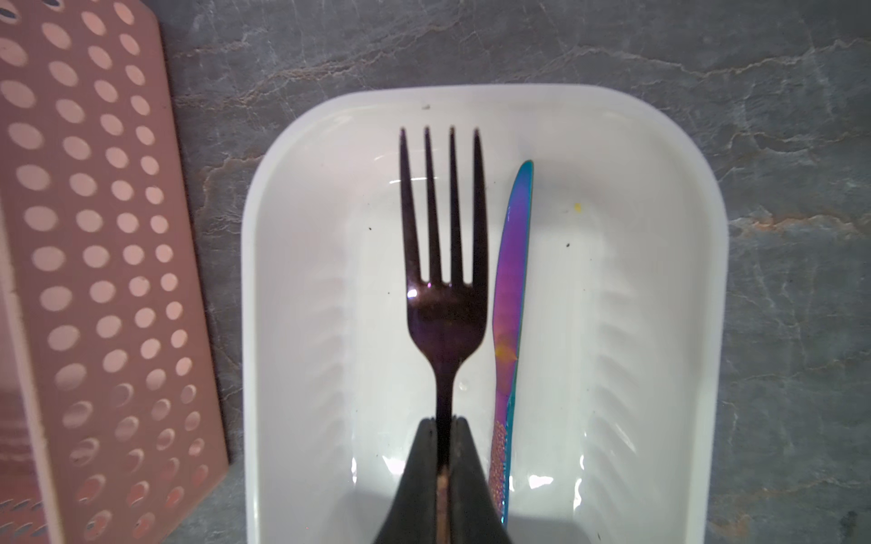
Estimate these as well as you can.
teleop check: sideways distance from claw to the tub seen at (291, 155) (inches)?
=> Left by 2 in
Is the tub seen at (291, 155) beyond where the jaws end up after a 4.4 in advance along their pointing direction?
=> No
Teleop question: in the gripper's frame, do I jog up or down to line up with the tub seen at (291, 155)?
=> Up
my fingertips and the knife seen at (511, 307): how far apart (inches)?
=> 3 in
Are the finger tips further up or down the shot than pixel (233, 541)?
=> Up
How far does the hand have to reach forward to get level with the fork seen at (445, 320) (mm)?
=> 8 mm
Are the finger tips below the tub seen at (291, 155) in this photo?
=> Yes
